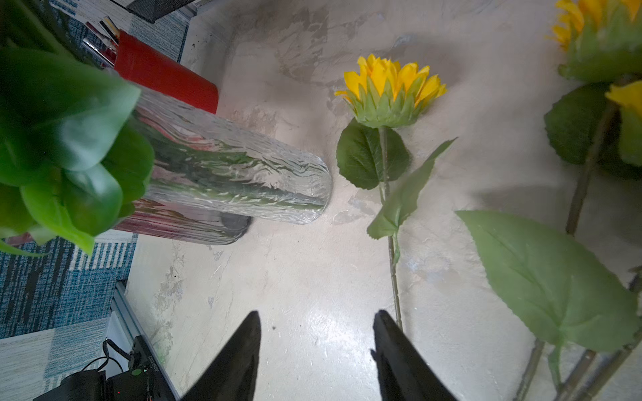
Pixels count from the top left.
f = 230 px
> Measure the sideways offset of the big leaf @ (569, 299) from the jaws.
Something like 14.3cm right.
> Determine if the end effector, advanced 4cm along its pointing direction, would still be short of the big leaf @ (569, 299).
no
